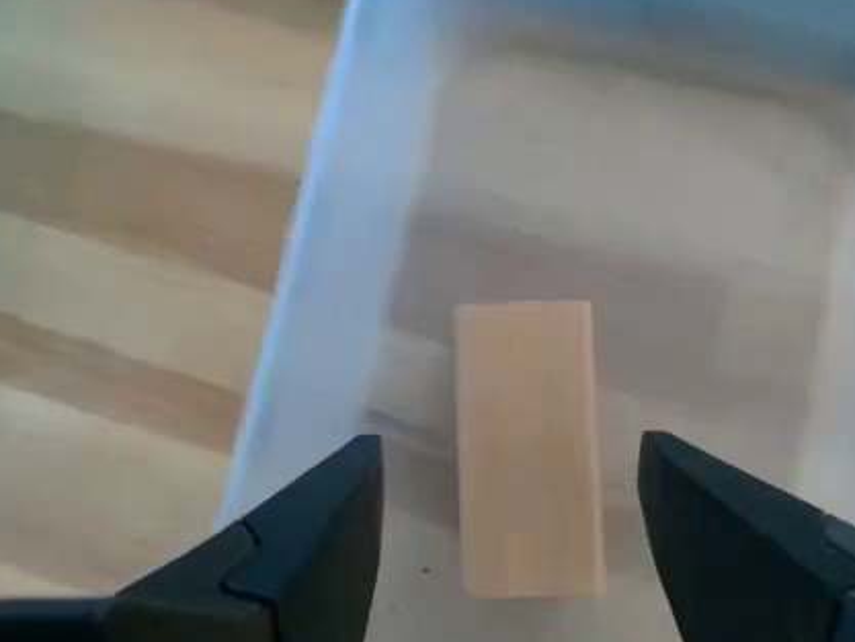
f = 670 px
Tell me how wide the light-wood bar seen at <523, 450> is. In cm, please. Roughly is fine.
Something like 3 cm.
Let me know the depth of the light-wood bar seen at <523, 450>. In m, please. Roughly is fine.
0.14 m from the camera.
